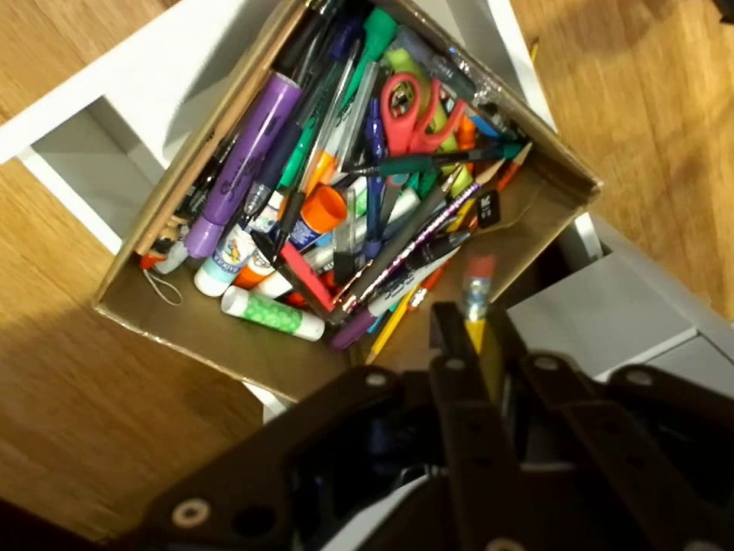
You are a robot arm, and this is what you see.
Is the spot at 534,510 out past 2 in from the camera?
Options: No | Yes
Yes

Is the spot at 241,310 out past 23 in from the camera?
Options: No | Yes
No

Is the spot at 121,441 out past 100 in from the camera?
Options: No | Yes
No

